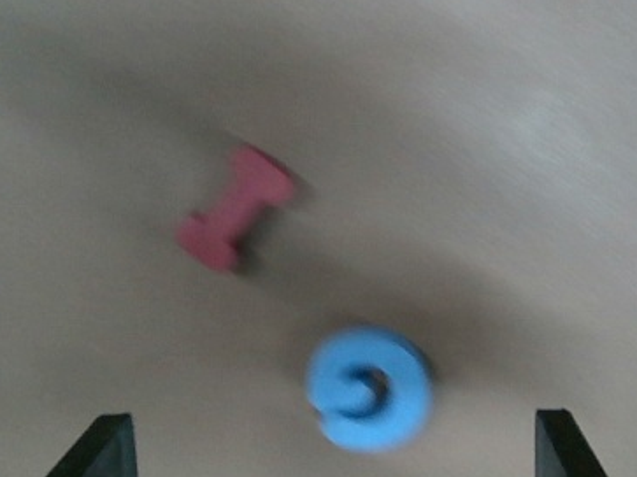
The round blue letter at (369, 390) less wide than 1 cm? Nope
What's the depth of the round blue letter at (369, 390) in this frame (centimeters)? 19 cm
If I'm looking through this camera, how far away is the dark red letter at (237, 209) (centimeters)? 18 cm
